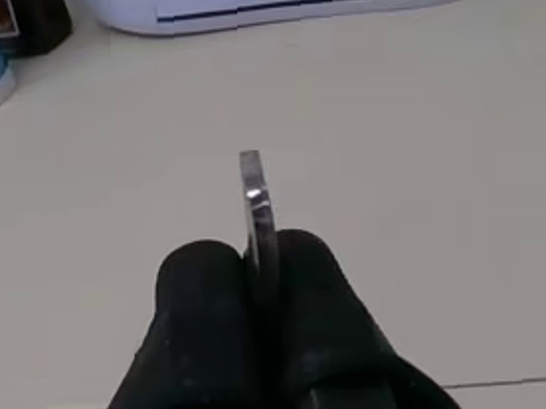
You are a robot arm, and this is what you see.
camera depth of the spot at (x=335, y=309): 0.08 meters.
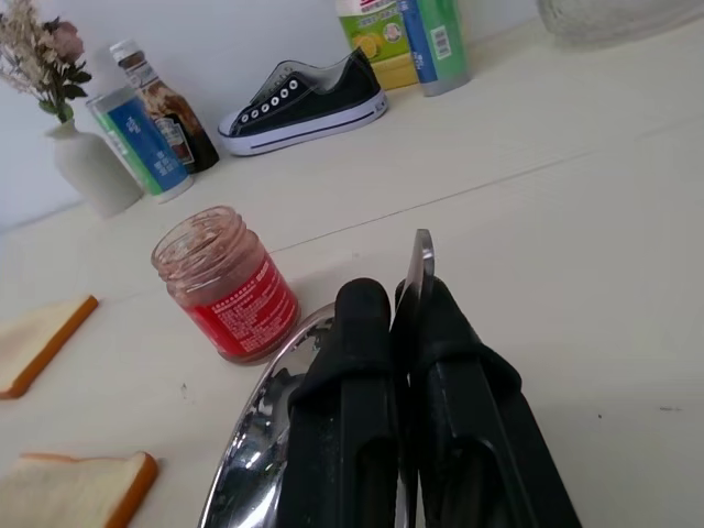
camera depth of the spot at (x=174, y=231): 0.25 meters.
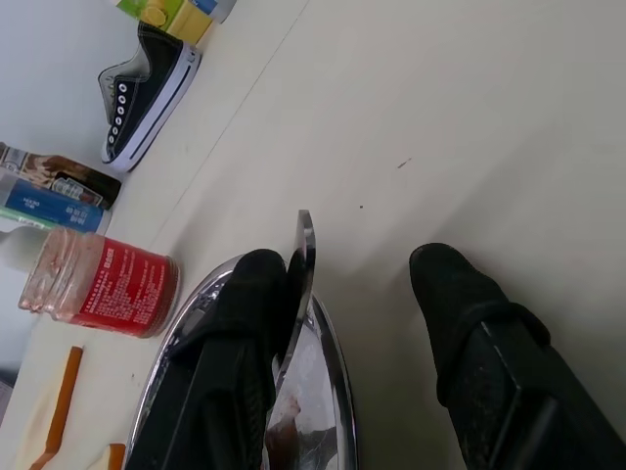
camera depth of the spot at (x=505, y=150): 0.10 meters.
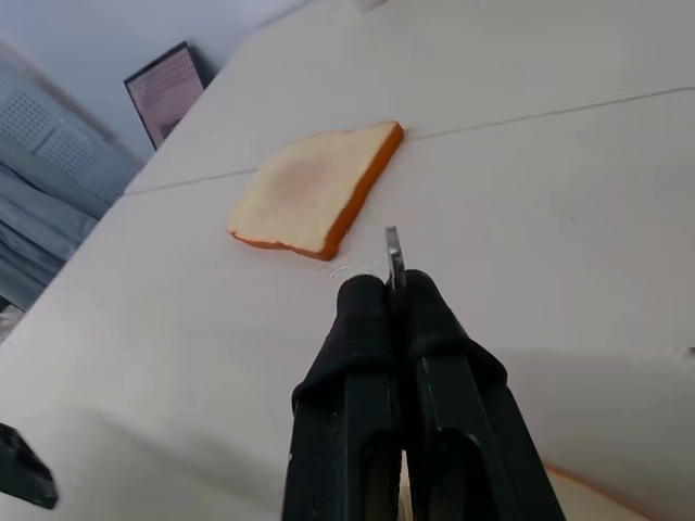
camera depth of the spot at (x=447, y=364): 0.06 meters.
